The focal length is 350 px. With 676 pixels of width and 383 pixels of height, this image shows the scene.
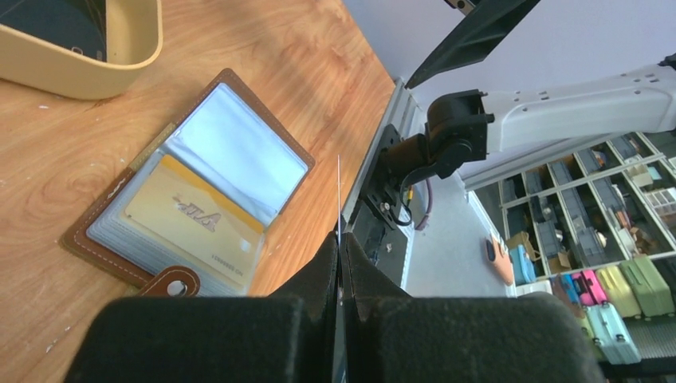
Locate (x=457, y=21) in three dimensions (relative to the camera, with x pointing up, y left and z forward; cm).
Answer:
(32.4, -21.1, 63.8)

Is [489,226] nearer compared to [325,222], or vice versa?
[325,222]

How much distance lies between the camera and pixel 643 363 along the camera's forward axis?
9.925ft

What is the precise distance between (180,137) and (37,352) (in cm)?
13.5

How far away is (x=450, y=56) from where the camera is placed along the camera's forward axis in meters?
0.225

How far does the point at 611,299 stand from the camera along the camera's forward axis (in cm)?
319.6

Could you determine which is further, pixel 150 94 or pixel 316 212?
pixel 316 212

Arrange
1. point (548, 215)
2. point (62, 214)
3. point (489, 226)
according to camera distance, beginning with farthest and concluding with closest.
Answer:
point (548, 215)
point (489, 226)
point (62, 214)

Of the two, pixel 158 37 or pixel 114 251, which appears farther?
pixel 158 37

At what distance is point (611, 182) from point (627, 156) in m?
0.510

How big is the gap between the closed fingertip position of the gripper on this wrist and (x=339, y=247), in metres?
0.029

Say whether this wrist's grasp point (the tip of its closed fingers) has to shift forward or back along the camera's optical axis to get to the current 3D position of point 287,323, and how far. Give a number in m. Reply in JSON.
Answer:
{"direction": "back", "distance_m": 0.116}

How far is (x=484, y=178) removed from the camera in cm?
79.1

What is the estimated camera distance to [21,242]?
159 millimetres

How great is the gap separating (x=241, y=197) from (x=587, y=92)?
0.384m

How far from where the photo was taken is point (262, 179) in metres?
0.262

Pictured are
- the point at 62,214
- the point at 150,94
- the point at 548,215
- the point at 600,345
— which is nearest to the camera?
the point at 62,214

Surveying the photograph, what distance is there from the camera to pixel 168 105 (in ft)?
0.819

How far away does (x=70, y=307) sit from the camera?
0.165 m

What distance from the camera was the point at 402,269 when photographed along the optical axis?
0.429m

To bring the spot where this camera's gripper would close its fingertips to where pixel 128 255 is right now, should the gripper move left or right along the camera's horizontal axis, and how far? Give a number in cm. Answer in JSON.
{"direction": "left", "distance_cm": 11.6}

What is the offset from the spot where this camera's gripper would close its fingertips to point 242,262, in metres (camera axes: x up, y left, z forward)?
(-0.027, 0.067, 0.081)

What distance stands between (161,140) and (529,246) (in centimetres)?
468.2

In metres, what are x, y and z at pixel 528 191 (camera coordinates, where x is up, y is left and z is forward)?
(0.058, -2.713, 5.048)

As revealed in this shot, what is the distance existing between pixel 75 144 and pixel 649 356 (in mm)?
4278

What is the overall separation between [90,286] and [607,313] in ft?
13.430

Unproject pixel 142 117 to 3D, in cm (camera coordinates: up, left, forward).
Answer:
(5.2, 13.6, 23.0)
